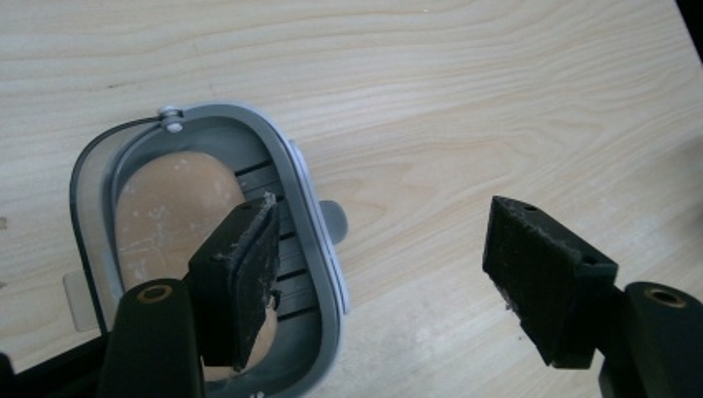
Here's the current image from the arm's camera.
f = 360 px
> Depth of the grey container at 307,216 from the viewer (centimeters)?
14.5
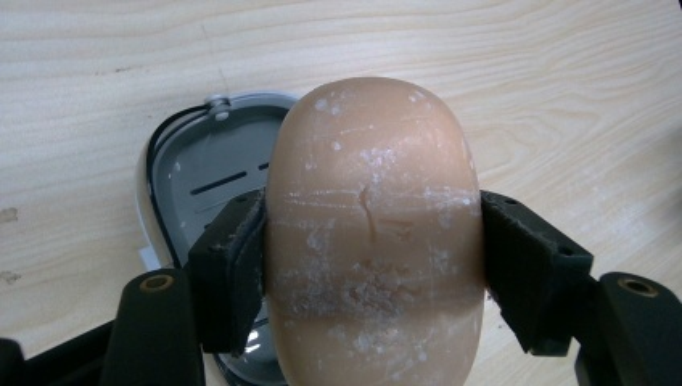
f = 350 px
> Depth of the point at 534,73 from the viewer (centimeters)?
29.5
